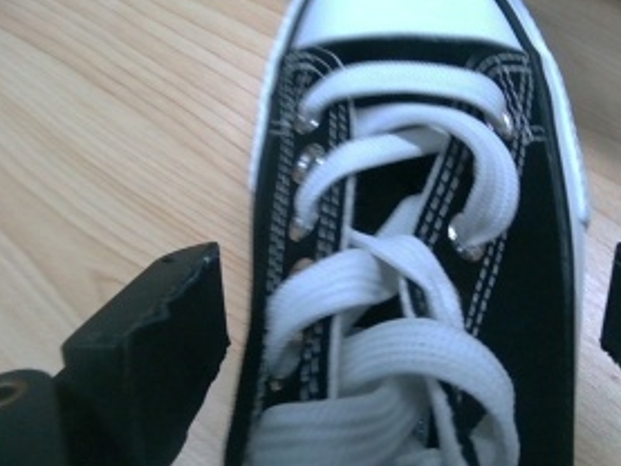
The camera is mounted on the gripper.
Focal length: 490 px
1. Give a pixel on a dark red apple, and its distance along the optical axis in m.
I can't answer that: there isn't a dark red apple in the photo.
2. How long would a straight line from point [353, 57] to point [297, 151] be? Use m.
0.028 metres.
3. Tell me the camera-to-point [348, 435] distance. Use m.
0.075 metres.
